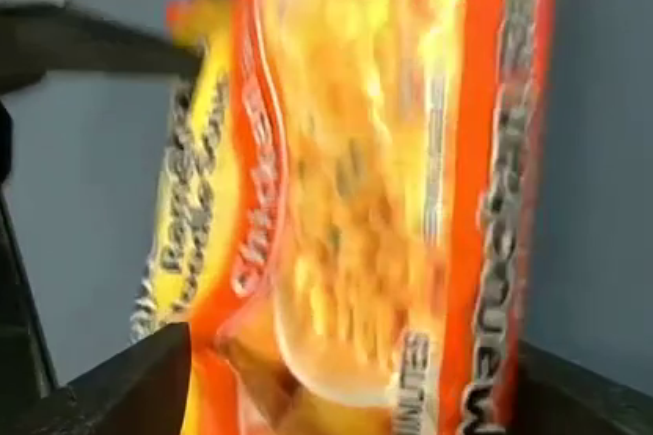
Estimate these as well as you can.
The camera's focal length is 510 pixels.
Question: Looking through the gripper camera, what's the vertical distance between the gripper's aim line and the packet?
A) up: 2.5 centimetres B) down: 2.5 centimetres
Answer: A) up: 2.5 centimetres

